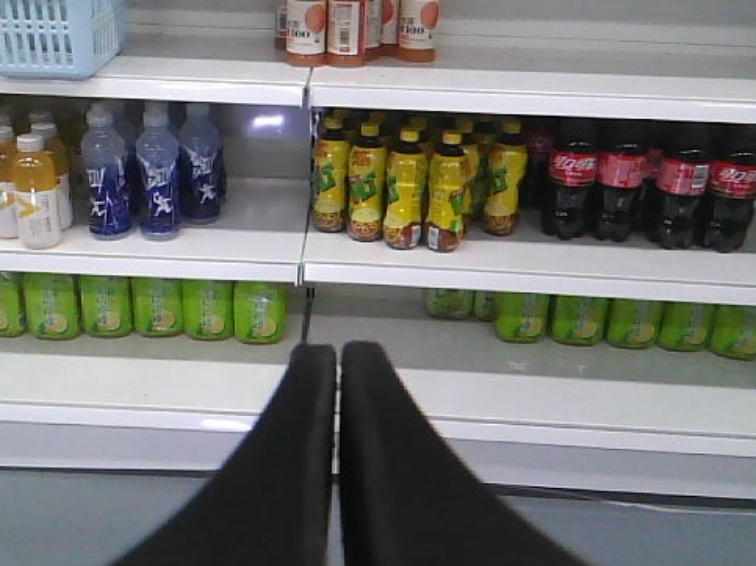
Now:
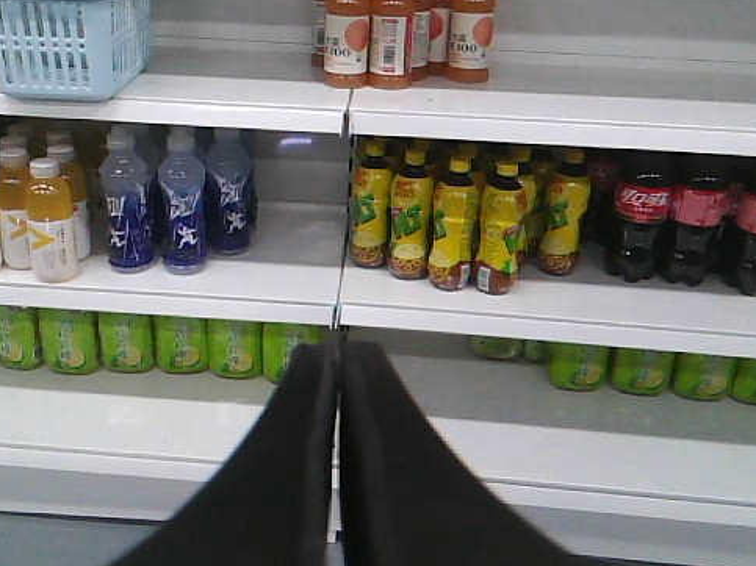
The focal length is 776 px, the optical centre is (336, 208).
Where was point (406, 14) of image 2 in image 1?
[359, 0]
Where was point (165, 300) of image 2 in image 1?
[142, 263]
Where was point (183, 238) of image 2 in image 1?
[159, 206]
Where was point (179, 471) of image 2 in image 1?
[158, 420]
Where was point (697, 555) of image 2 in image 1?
[627, 482]
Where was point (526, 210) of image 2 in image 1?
[470, 176]
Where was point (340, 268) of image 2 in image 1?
[303, 232]
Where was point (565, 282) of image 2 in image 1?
[507, 241]
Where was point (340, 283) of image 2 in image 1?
[303, 245]
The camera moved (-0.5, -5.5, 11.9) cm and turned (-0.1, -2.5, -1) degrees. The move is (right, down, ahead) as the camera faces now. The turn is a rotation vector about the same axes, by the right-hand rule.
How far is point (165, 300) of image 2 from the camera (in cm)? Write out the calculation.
Same point in image 1: (142, 263)
Lens distortion: small
Without the rotation = (142, 263) rotated by (0.1, 2.5, 1) degrees = (177, 258)
Parallax in y = 258 - 300 = -42 px
Pixels from centre = 258 - 208 = 50 px
Depth = (focal length · move down - pixels from centre · move ahead) / parallax = (776 · (-5.5) - 50 · 11.9) / (-42) = (-4268 - 595) / (-42) = -4863 / (-42) = 115.8 cm
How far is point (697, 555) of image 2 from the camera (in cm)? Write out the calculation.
Same point in image 1: (627, 482)
Lens distortion: small
Without the rotation = (627, 482) rotated by (0.1, 2.5, 1) degrees = (661, 491)
Parallax in y = 491 - 555 = -64 px
Pixels from centre = 491 - 208 = 283 px
Depth = (focal length · move down - pixels from centre · move ahead) / parallax = (776 · (-5.5) - 283 · 11.9) / (-64) = (-4268 - 3367.7) / (-64) = -7635.7 / (-64) = 119.3 cm
